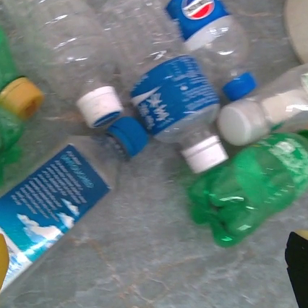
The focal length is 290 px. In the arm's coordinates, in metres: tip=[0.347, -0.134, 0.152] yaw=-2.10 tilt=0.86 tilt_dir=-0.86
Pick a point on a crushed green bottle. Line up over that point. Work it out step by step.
Crushed green bottle: pixel (249, 188)
Going straight down, the gripper lands at: (83, 247)
Offset right in the picture ≈ 0.115 m
Offset up in the picture ≈ 0.041 m
Picture right, in the arm's axes = (cos(yaw), sin(yaw)) = (cos(-2.10), sin(-2.10)) = (-0.505, -0.863)
Picture up, in the arm's axes = (-sin(yaw), cos(yaw)) = (0.863, -0.505)
Move = offset right × picture right + offset up × picture up = 0.115 × (-0.505, -0.863) + 0.041 × (0.863, -0.505) = (-0.023, -0.120) m
Goal = tip + move = (0.347, -0.134) + (-0.023, -0.120) = (0.324, -0.254) m
Length of the move = √((-0.023)² + (-0.120)²) = 0.122 m
Lined up to begin with (within 0.02 m)? 0.122 ≥ 0.02, so no
